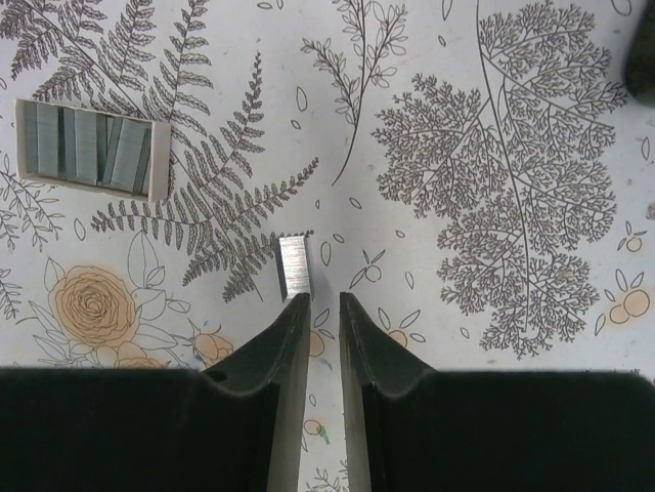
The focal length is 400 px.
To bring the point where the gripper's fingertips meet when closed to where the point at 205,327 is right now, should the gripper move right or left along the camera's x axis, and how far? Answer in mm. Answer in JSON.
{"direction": "left", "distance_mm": 53}

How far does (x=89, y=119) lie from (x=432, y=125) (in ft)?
0.413

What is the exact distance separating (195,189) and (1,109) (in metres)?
0.084

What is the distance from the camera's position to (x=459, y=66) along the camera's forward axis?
14.2 cm

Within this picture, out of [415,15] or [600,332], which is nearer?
[415,15]

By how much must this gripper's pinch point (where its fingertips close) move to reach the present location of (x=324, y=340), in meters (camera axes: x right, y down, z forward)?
(0.000, 0.020, 0.024)

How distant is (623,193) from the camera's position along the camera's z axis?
148 millimetres

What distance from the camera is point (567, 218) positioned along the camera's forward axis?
152 mm

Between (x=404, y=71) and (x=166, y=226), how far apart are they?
0.365 feet

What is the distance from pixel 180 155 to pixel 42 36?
6.7 cm

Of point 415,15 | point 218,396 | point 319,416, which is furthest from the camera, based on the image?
point 319,416

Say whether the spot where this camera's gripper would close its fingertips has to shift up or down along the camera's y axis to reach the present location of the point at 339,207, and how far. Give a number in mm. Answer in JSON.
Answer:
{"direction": "up", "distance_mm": 36}

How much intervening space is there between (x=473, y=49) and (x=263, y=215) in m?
0.098

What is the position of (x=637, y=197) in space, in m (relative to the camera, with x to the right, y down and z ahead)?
(0.115, -0.020, 0.148)

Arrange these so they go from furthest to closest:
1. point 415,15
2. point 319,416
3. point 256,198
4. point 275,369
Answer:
point 319,416, point 256,198, point 415,15, point 275,369

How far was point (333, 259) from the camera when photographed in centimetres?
16.4

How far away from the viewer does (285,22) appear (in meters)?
0.143

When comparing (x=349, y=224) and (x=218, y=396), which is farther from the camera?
(x=349, y=224)

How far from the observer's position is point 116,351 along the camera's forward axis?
0.604 feet

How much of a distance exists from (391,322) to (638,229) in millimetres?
100

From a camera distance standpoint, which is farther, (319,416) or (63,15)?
(319,416)

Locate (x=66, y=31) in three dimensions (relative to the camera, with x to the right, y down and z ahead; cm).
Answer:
(-9.9, -8.2, 15.0)

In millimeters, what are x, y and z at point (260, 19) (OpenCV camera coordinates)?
(-24, -83, 143)

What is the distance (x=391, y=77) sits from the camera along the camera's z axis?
144mm

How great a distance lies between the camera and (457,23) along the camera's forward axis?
0.138 meters

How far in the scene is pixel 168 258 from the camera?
170 millimetres

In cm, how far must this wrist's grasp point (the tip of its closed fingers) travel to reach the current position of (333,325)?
2.6
